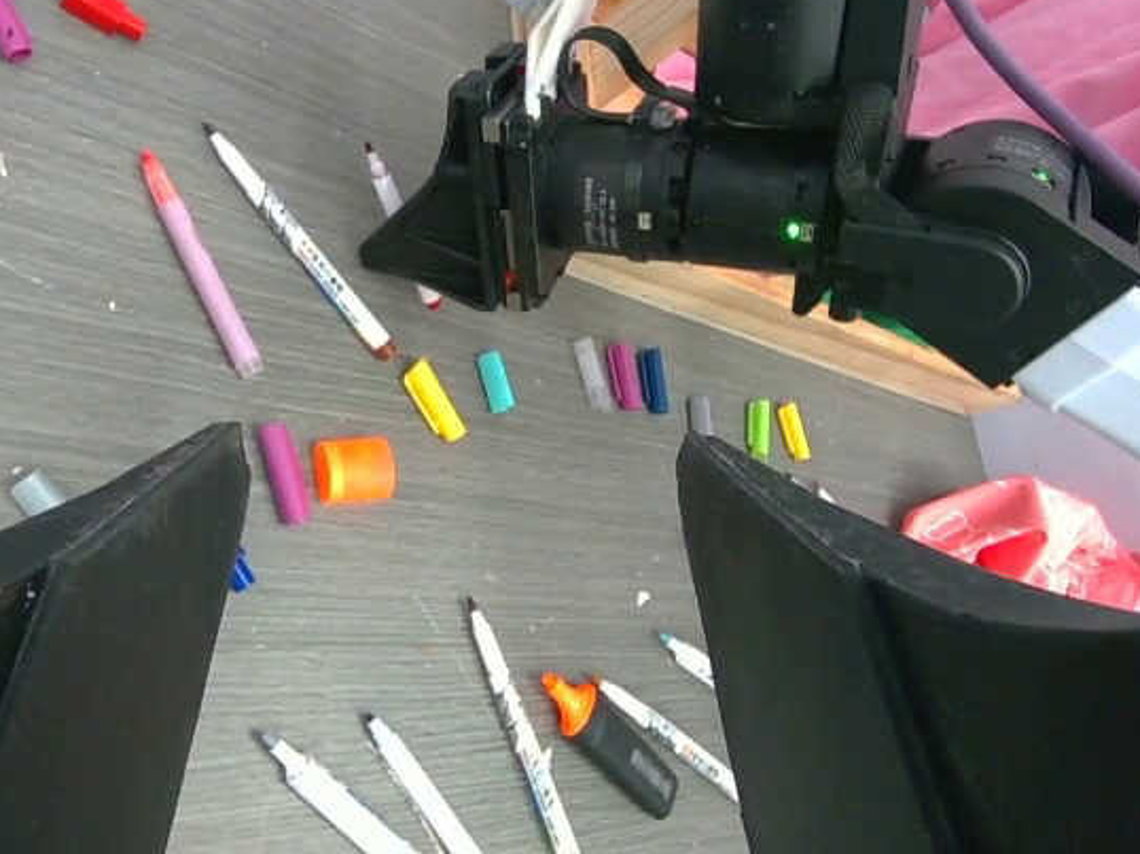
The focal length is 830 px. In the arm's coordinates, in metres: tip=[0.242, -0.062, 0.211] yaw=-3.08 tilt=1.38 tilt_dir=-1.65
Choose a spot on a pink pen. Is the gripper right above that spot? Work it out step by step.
Pink pen: at (221, 308)
Where the gripper would land: (122, 591)
Error right in the image: about 0.015 m
Error up in the image: about 0.115 m
Image right, in the arm's axes = (cos(yaw), sin(yaw)) = (cos(-3.08), sin(-3.08)) = (-0.998, -0.062)
Image up, in the arm's axes = (-sin(yaw), cos(yaw)) = (0.062, -0.998)
Move = error right * image right + error up * image up = 0.015 * (-0.998, -0.062) + 0.115 * (0.062, -0.998) = (-0.008, -0.116) m
Target = tip + move = (0.242, -0.062) + (-0.008, -0.116) = (0.234, -0.178) m
Length of the move = sqrt((-0.008)^2 + (-0.116)^2) = 0.116 m
Lined up (within 0.02 m)? 0.116 >= 0.02, so no
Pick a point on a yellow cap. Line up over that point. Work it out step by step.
Yellow cap: at (422, 386)
Where the gripper would land: (122, 591)
Error right in the image: about 0.117 m
Error up in the image: about 0.107 m
Image right, in the arm's axes = (cos(yaw), sin(yaw)) = (cos(-3.08), sin(-3.08)) = (-0.998, -0.062)
Image up, in the arm's axes = (-sin(yaw), cos(yaw)) = (0.062, -0.998)
Move = error right * image right + error up * image up = 0.117 * (-0.998, -0.062) + 0.107 * (0.062, -0.998) = (-0.110, -0.114) m
Target = tip + move = (0.242, -0.062) + (-0.110, -0.114) = (0.132, -0.176) m
Length of the move = sqrt((-0.110)^2 + (-0.114)^2) = 0.158 m
Lined up to begin with (within 0.02 m)? 0.158 >= 0.02, so no
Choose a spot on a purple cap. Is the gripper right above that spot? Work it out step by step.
Purple cap: at (9, 32)
Where the gripper would land: (122, 591)
Error right in the image: about -0.088 m
Error up in the image: about 0.202 m
Image right, in the arm's axes = (cos(yaw), sin(yaw)) = (cos(-3.08), sin(-3.08)) = (-0.998, -0.062)
Image up, in the arm's axes = (-sin(yaw), cos(yaw)) = (0.062, -0.998)
Move = error right * image right + error up * image up = -0.088 * (-0.998, -0.062) + 0.202 * (0.062, -0.998) = (0.100, -0.196) m
Target = tip + move = (0.242, -0.062) + (0.100, -0.196) = (0.342, -0.258) m
Length of the move = sqrt(0.100^2 + (-0.196)^2) = 0.220 m
Lined up (within 0.02 m)? 0.220 >= 0.02, so no
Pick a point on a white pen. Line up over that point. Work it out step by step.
White pen: at (310, 780)
Where the gripper would land: (122, 591)
Error right in the image: about 0.077 m
Error up in the image: about -0.061 m
Image right, in the arm's axes = (cos(yaw), sin(yaw)) = (cos(-3.08), sin(-3.08)) = (-0.998, -0.062)
Image up, in the arm's axes = (-sin(yaw), cos(yaw)) = (0.062, -0.998)
Move = error right * image right + error up * image up = 0.077 * (-0.998, -0.062) + (-0.061) * (0.062, -0.998) = (-0.081, 0.056) m
Target = tip + move = (0.242, -0.062) + (-0.081, 0.056) = (0.161, -0.006) m
Length of the move = sqrt((-0.081)^2 + 0.056^2) = 0.098 m
Lined up to begin with (within 0.02 m)? 0.098 >= 0.02, so no
